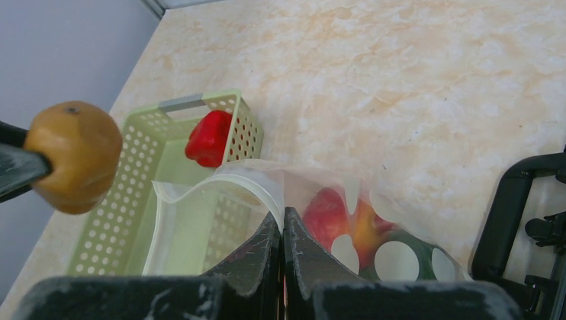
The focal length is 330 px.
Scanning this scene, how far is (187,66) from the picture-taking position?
0.648 meters

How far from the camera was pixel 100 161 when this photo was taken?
21.3 centimetres

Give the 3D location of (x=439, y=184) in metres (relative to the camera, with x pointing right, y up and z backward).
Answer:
(0.168, -0.027, -0.347)

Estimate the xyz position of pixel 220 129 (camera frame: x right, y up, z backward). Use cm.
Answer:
(-8.1, 4.0, -43.3)

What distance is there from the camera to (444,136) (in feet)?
1.211

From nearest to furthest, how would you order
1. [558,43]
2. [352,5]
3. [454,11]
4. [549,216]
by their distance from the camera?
[549,216] → [558,43] → [454,11] → [352,5]

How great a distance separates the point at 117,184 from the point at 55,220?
0.764 ft

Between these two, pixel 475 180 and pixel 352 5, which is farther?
pixel 352 5

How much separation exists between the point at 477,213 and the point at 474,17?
26.6 centimetres

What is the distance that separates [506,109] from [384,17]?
0.750ft

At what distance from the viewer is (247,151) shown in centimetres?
43.5

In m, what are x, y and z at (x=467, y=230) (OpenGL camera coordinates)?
(0.182, -0.069, -0.315)

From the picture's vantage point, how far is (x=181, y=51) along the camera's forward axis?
680 mm

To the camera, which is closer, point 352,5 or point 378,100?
point 378,100

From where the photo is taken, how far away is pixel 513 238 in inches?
11.03

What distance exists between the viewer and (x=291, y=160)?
1.455 feet

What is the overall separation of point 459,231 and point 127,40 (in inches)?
30.77

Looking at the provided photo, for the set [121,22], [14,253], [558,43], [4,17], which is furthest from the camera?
[121,22]

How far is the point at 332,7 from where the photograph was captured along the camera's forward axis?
548 millimetres

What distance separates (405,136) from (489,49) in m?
0.149

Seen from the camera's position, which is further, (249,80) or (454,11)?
(249,80)

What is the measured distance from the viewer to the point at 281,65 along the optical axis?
536 mm

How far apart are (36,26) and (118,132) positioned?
0.567 metres
